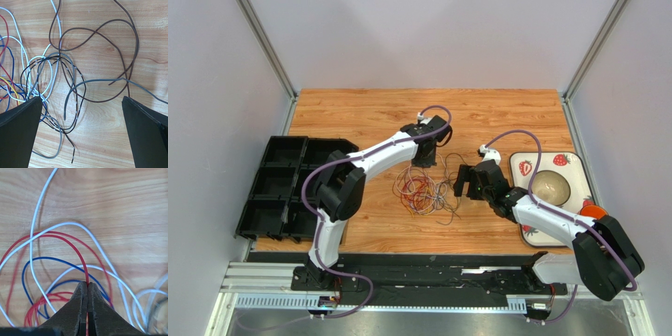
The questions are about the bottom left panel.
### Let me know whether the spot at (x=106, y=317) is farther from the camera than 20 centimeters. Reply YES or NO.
NO

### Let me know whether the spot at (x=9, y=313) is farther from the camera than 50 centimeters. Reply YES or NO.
NO

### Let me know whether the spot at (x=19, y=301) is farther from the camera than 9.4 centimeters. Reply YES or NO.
YES

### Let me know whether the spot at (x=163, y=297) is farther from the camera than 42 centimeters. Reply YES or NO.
NO

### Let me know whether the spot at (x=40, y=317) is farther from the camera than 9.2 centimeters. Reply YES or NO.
YES

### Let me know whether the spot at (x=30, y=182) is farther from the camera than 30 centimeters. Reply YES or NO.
NO

